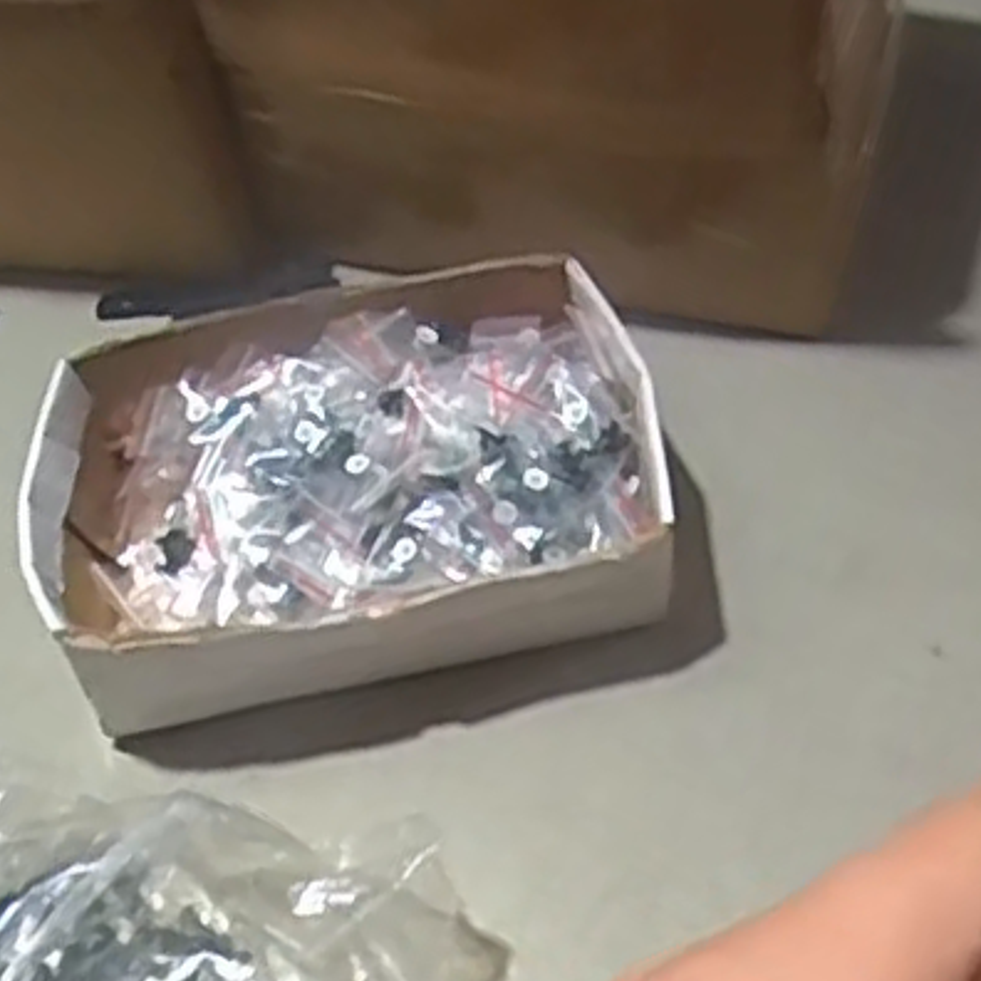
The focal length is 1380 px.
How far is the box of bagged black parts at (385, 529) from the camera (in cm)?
59.0
